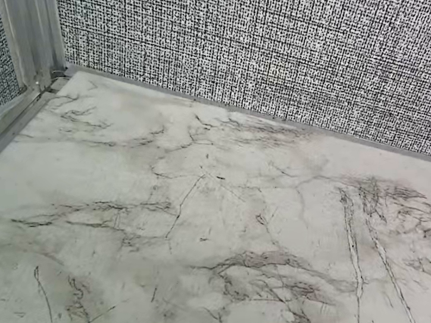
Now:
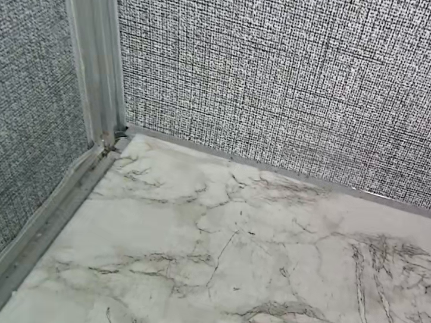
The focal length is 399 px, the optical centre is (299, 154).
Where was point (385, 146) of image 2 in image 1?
[371, 79]
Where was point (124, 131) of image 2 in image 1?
[62, 71]
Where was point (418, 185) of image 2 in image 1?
[408, 125]
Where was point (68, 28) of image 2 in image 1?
out of view
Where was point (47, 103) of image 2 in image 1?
out of view
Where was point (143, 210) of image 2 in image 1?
[85, 154]
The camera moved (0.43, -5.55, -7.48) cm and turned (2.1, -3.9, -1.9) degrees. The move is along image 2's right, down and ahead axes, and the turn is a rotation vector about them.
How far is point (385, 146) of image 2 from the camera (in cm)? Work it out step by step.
In image 1: (371, 79)
Lens distortion: small, but non-square pixels can throw off triangulation
Depth by eye ≈ 57.7 cm
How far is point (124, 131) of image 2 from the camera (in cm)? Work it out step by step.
In image 1: (62, 71)
Lens distortion: small, but non-square pixels can throw off triangulation
Depth by eye ≈ 59.5 cm
